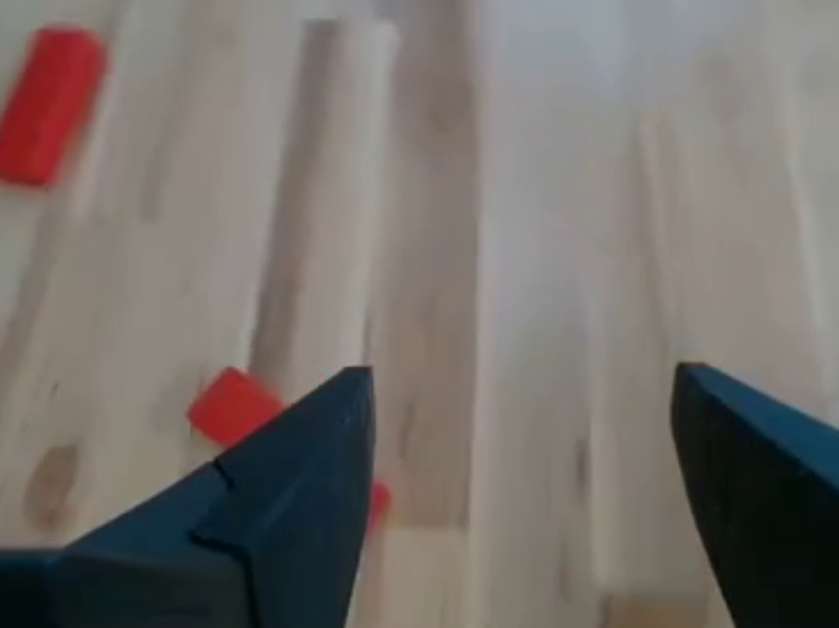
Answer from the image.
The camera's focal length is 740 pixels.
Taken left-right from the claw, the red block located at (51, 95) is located 19.2 cm left.
